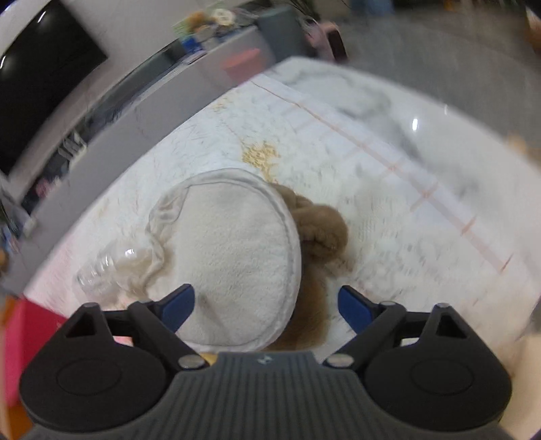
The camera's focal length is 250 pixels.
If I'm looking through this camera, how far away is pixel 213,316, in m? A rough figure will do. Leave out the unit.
0.13
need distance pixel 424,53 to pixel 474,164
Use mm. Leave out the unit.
1347
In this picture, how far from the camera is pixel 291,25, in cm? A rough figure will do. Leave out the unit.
109
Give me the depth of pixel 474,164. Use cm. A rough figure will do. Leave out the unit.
18
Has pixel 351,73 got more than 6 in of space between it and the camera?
yes
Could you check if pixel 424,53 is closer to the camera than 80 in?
yes
